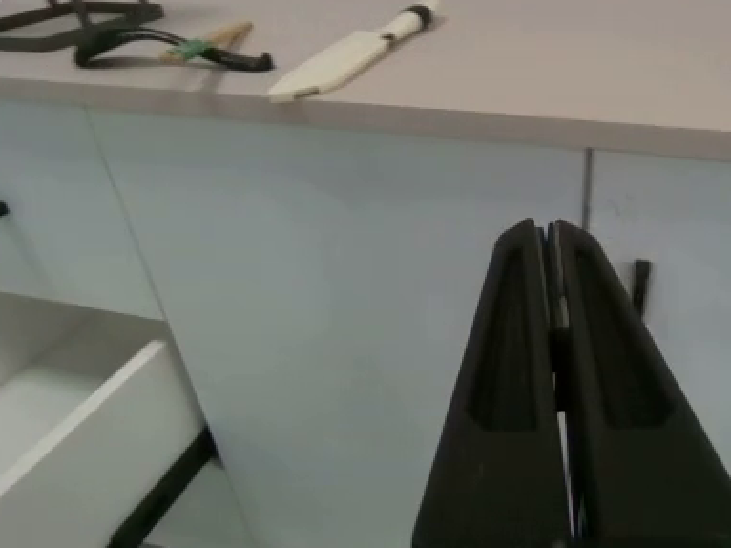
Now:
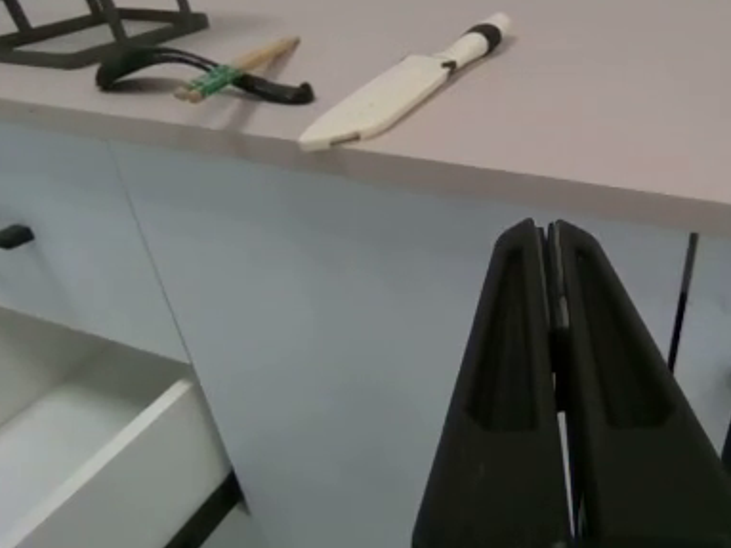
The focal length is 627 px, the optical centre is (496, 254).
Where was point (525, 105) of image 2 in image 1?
[456, 66]
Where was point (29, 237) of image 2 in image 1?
[4, 211]
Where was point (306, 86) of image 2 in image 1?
[266, 56]
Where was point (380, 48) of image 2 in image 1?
[327, 29]
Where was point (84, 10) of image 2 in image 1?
[44, 3]
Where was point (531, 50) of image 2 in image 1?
[461, 25]
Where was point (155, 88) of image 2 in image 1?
[126, 65]
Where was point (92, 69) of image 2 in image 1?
[67, 50]
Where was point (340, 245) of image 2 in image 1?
[304, 188]
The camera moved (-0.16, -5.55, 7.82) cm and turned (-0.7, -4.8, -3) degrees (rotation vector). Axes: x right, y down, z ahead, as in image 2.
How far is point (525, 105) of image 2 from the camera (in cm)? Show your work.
Match in image 1: (456, 66)
Lens distortion: small
With the camera's turn undone = (456, 66) rotated by (0.7, 4.8, 3) degrees = (519, 57)
Disparity in y = 57 − 105 = -48 px
Pixels from centre = 57 − 254 = -197 px
Depth = (focal length × move down − pixels from centre × move ahead) / disparity = (627 × (-5.55) − (-197) × 7.82) / (-48) = (-3479.85 − (-1540.54)) / (-48) = -1939.31 / (-48) = 40.4 cm
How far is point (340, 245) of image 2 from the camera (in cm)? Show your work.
Match in image 1: (304, 188)
Lens distortion: small
With the camera's turn undone = (304, 188) rotated by (0.7, 4.8, 3) degrees = (364, 173)
Disparity in y = 173 − 245 = -72 px
Pixels from centre = 173 − 254 = -81 px
Depth = (focal length × move down − pixels from centre × move ahead) / disparity = (627 × (-5.55) − (-81) × 7.82) / (-72) = (-3479.85 − (-633.42)) / (-72) = -2846.43 / (-72) = 39.5 cm
